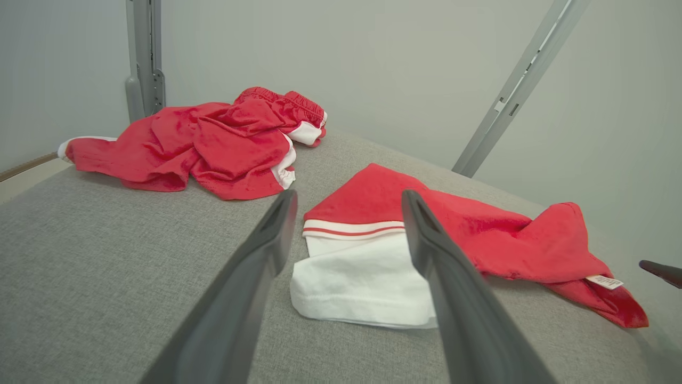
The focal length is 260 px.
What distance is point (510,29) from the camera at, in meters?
0.620m.
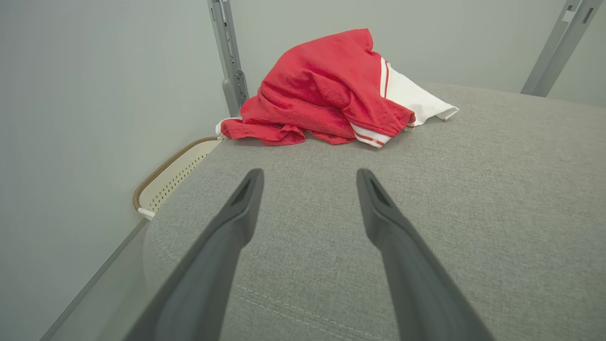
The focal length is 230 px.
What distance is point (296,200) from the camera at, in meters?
0.237m.
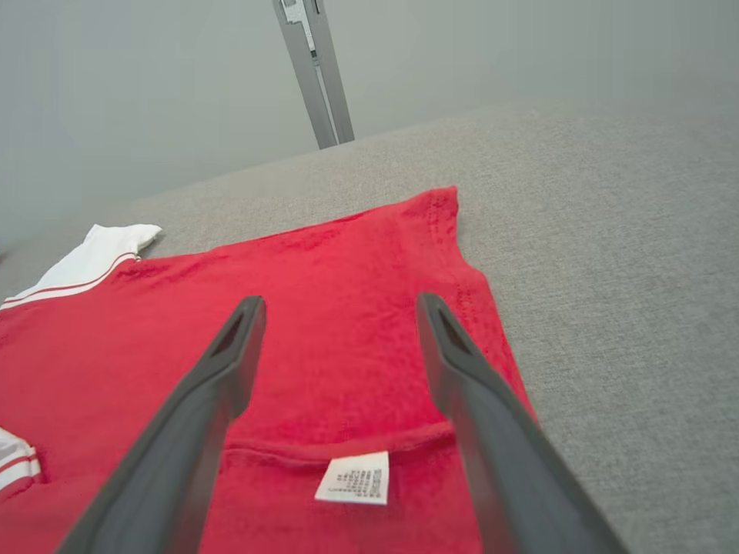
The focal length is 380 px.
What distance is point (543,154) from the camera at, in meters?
0.328m.
